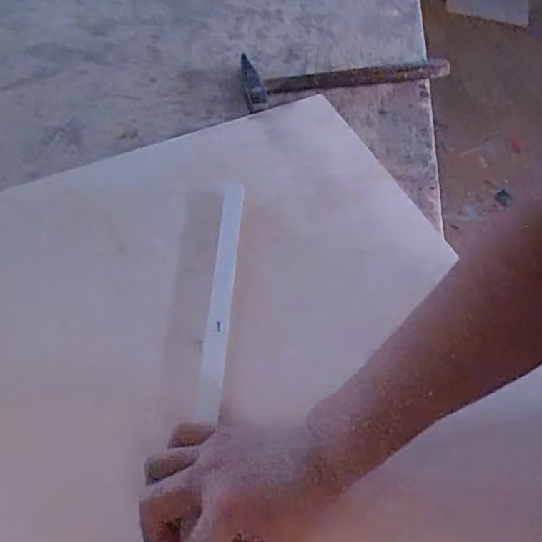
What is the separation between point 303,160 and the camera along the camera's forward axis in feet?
1.865

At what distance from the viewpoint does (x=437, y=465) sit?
418mm

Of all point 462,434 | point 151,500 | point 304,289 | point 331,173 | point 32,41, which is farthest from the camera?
point 32,41

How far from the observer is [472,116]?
70.2cm

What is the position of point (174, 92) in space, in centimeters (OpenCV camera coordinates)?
(-10.8, -20.0, 60.7)

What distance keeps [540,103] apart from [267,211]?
0.430 meters

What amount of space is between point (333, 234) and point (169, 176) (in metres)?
0.173

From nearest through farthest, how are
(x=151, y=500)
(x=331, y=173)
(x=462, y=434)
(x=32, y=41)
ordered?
(x=151, y=500)
(x=462, y=434)
(x=331, y=173)
(x=32, y=41)

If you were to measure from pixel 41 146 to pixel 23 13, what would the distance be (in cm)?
18.5

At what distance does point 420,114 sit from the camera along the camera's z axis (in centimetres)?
61.4

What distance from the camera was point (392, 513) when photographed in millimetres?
402

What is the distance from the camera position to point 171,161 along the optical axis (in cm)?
55.1

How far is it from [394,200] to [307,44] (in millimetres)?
222

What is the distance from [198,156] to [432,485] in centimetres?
37.1

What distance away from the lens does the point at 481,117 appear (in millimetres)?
704

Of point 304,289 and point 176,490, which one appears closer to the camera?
point 176,490

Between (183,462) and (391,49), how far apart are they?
1.702ft

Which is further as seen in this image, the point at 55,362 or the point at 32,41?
the point at 32,41

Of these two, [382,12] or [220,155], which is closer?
[220,155]

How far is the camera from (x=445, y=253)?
0.529 meters

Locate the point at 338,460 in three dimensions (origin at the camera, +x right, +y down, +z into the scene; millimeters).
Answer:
(45, 127, 364)

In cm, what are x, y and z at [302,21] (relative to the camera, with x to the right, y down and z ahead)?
(3.8, -29.7, 64.7)

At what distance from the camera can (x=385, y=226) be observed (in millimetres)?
545
